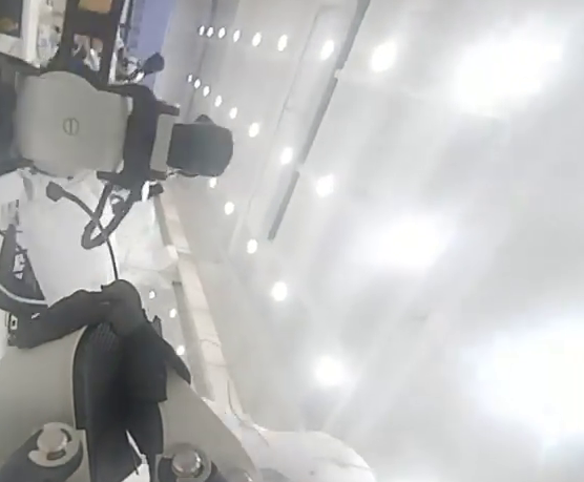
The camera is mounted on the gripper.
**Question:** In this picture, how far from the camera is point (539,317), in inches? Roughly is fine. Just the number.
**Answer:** 183

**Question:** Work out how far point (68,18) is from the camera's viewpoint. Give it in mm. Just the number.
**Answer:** 279

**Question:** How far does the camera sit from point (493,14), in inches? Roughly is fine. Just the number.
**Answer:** 223

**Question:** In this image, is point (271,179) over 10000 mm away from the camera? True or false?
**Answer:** false

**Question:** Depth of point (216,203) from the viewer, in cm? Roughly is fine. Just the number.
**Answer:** 764

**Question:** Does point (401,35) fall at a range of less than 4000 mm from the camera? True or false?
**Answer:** false

